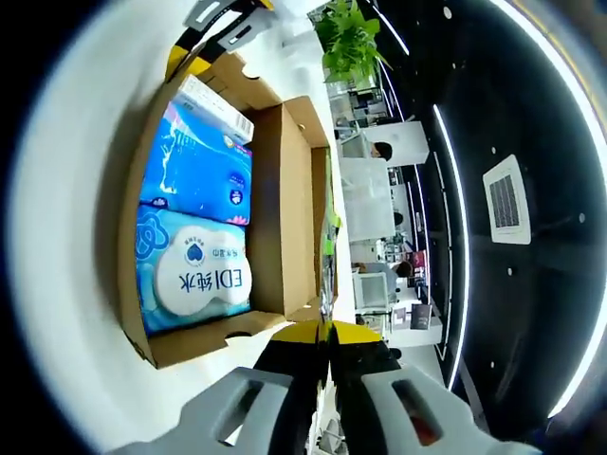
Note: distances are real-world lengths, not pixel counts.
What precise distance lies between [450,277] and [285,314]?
476.8 cm

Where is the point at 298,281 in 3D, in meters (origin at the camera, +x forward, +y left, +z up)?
(0.258, 0.026, -0.066)

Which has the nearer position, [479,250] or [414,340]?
[479,250]

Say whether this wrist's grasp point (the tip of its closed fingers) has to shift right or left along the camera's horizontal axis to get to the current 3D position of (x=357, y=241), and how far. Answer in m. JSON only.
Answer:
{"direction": "right", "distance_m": 0.199}

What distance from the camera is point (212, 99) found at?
0.15m

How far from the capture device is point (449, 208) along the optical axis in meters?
3.68

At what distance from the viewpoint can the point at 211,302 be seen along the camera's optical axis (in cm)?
14.8

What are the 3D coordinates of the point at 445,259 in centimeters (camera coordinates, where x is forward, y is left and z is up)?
(403.8, -302.1, -66.5)

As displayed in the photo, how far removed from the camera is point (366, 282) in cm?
204.5

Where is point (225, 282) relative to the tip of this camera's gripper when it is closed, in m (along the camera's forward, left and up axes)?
(0.039, 0.097, 0.008)

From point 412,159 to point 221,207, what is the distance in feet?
17.63

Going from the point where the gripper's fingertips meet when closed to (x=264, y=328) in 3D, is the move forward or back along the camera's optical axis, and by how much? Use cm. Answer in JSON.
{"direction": "forward", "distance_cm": 3.3}

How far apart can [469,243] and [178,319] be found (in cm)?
402.3

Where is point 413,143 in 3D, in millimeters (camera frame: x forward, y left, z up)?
(4497, -2506, 2316)

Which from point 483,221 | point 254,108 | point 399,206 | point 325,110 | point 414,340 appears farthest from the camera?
point 399,206

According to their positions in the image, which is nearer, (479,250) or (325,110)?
(325,110)

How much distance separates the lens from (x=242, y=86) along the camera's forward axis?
0.20 metres

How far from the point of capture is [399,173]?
4995mm

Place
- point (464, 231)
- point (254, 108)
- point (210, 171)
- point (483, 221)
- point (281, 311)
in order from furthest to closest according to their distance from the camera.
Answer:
1. point (464, 231)
2. point (483, 221)
3. point (254, 108)
4. point (281, 311)
5. point (210, 171)

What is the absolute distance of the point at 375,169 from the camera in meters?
1.05

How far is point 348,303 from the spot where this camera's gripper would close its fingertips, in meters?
0.78

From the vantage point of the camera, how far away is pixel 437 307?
4.27 m

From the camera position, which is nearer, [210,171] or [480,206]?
[210,171]

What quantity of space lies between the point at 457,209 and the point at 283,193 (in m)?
4.19

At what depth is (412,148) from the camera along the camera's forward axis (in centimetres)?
450.9

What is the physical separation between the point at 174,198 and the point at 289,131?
0.20m

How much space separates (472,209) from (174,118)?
380.5 centimetres
